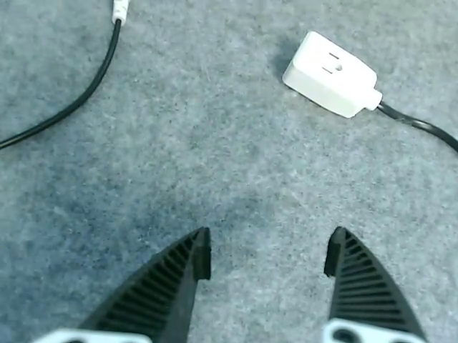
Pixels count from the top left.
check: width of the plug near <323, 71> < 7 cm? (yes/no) Yes.
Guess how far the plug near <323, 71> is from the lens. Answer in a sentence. The distance between the camera and the plug near <323, 71> comes out to 18.7 cm.
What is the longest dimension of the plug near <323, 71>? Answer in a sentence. The maximum extent of the plug near <323, 71> is roughly 5.8 cm.
